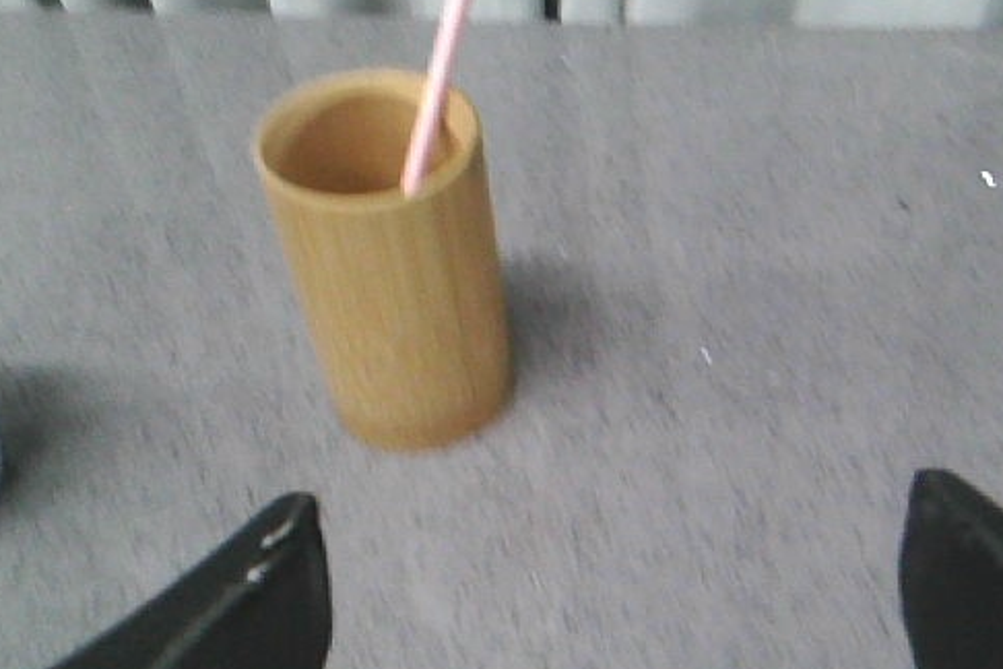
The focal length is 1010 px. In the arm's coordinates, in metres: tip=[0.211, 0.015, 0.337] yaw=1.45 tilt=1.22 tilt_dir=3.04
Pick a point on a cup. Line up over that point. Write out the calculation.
Cup: at (395, 273)
Spot straight below the gripper: below the picture
Gap right in the picture ≈ -0.082 m
Gap up in the picture ≈ 0.195 m
Picture right, in the arm's axes = (cos(yaw), sin(yaw)) = (cos(1.45), sin(1.45)) = (0.121, 0.993)
Picture up, in the arm's axes = (-sin(yaw), cos(yaw)) = (-0.993, 0.121)
Move = gap right * picture right + gap up * picture up = -0.082 * (0.121, 0.993) + 0.195 * (-0.993, 0.121) = (-0.204, -0.058) m
Target = tip + move = (0.211, 0.015) + (-0.204, -0.058) = (0.007, -0.043) m
Length of the move = sqrt((-0.204)^2 + (-0.058)^2) = 0.212 m
Lined up to begin with (within 0.02 m)? 0.212 >= 0.02, so no
